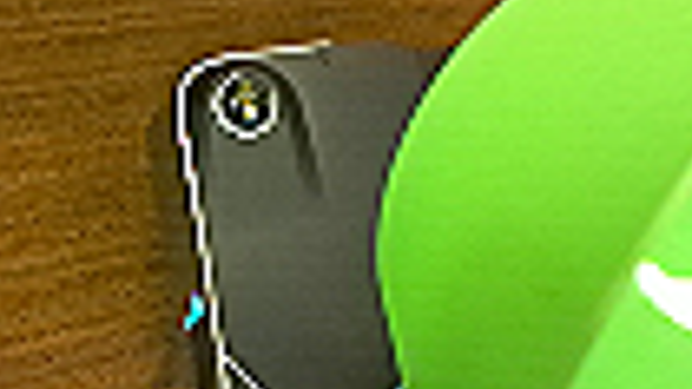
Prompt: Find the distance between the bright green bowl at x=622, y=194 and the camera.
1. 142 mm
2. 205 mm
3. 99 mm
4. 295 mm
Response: 3

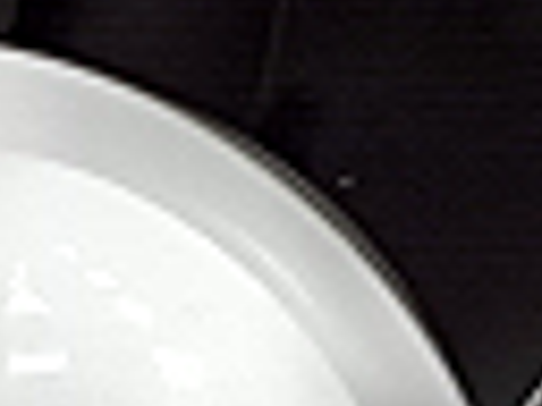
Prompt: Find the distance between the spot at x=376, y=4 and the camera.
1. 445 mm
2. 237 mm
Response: 1

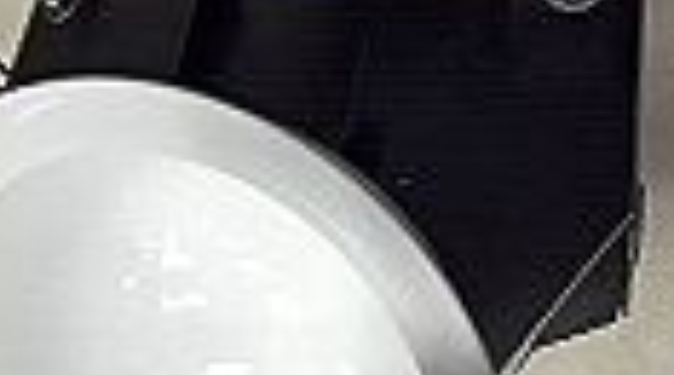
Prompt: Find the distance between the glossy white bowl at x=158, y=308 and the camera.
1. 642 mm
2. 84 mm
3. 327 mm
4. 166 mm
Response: 4

